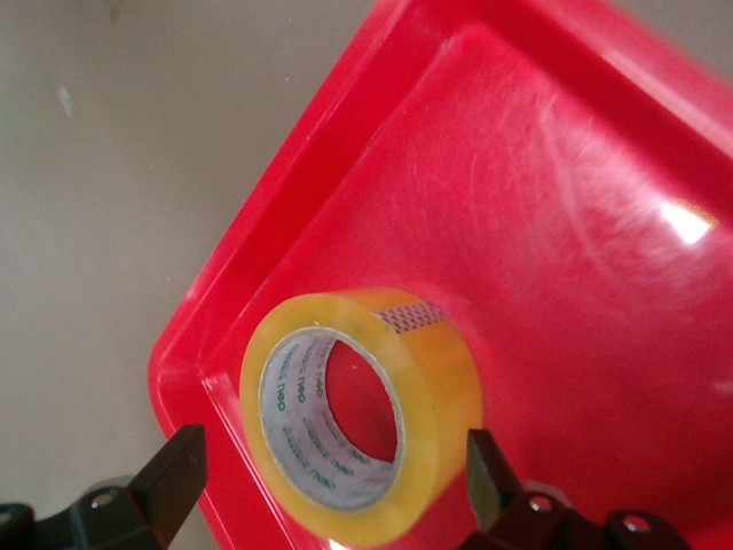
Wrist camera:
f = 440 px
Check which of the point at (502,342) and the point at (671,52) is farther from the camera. It would be the point at (502,342).
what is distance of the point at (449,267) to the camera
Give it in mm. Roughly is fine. Roughly 213 mm.
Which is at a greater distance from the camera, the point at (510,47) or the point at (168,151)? I'd go with the point at (168,151).
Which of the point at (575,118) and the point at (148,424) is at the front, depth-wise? The nearer one is the point at (575,118).
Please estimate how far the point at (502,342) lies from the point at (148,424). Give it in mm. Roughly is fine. Somewhere around 313 mm.
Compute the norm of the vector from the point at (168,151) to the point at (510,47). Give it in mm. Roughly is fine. 257 mm or so.
